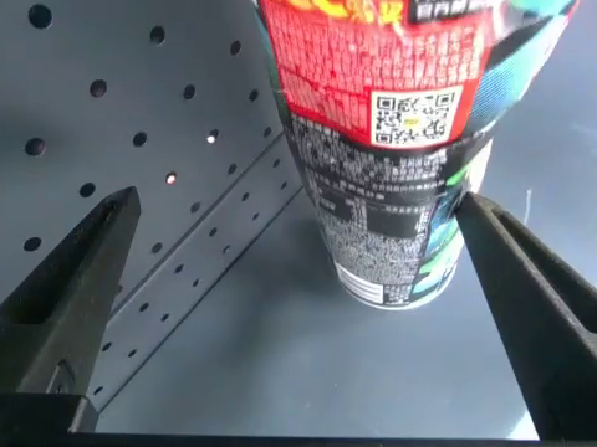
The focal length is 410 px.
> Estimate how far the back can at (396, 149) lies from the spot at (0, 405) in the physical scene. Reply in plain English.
approx 8.5 cm
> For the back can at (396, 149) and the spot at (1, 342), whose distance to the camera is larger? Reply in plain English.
The more distant is the back can at (396, 149).
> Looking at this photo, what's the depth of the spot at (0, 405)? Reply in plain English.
Close to 5.7 cm.
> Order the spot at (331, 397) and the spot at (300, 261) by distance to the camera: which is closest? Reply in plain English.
The nearer one is the spot at (331, 397).
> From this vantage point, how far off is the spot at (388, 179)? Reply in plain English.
I'd estimate 9.8 cm.
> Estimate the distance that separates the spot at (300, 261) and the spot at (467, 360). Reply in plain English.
Close to 9.3 cm.
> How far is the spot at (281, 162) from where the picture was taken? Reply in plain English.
Looks like 22.4 cm.
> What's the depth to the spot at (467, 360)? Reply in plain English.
It's 19.0 cm away.
